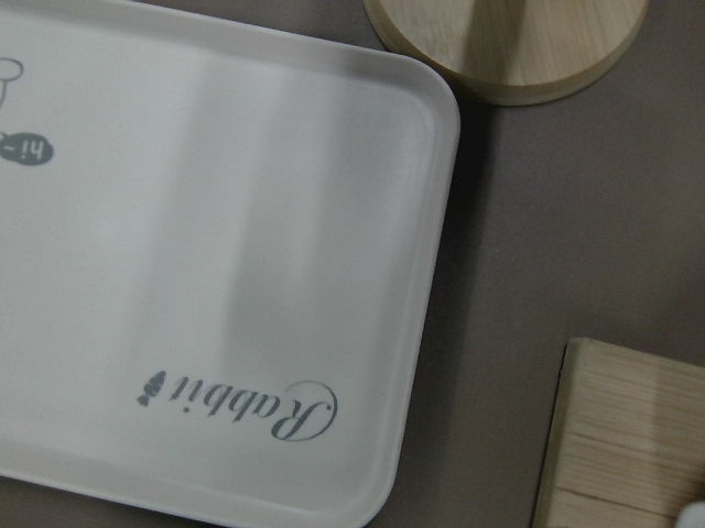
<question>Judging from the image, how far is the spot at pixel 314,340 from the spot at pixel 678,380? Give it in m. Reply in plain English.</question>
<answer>Taking depth into account, the spot at pixel 314,340 and the spot at pixel 678,380 are 0.157 metres apart.</answer>
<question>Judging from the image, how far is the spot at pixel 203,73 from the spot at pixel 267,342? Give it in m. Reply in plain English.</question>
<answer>Taking depth into account, the spot at pixel 203,73 and the spot at pixel 267,342 are 0.137 metres apart.</answer>
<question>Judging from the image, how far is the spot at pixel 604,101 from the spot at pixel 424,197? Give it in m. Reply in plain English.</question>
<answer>Taking depth into account, the spot at pixel 604,101 and the spot at pixel 424,197 are 0.103 metres apart.</answer>
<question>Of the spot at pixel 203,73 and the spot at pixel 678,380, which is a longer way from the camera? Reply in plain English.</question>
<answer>Between the spot at pixel 203,73 and the spot at pixel 678,380, the object deeper in the scene is the spot at pixel 203,73.</answer>
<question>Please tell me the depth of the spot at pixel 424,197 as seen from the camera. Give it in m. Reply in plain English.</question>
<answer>The scene depth at the spot at pixel 424,197 is 0.241 metres.</answer>
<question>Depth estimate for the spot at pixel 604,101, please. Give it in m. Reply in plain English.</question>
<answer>The z-distance from the camera to the spot at pixel 604,101 is 0.252 metres.</answer>
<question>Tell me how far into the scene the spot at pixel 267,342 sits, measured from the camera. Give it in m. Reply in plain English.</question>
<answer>The spot at pixel 267,342 lies at roughly 0.231 metres from the camera.</answer>
